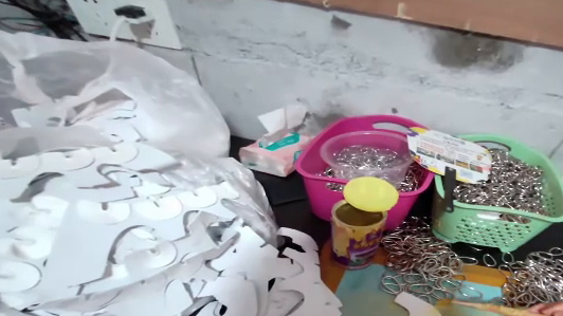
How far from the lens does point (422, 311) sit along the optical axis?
1.105 ft

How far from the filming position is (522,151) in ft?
1.70

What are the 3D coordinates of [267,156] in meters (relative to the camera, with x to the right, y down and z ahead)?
(-0.022, -0.002, 0.645)

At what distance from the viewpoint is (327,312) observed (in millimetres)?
352

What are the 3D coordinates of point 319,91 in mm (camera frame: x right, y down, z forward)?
(72, -153, 651)

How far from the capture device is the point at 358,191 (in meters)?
0.39

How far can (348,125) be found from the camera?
60.1cm

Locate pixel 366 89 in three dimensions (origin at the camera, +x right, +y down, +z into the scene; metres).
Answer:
(0.146, -0.155, 0.604)

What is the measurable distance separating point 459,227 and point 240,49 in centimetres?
52.5

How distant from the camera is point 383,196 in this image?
37.9 centimetres

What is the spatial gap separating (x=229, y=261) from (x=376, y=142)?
0.38 meters

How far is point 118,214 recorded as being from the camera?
0.35m

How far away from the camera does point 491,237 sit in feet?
1.31

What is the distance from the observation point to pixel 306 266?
41.1 centimetres
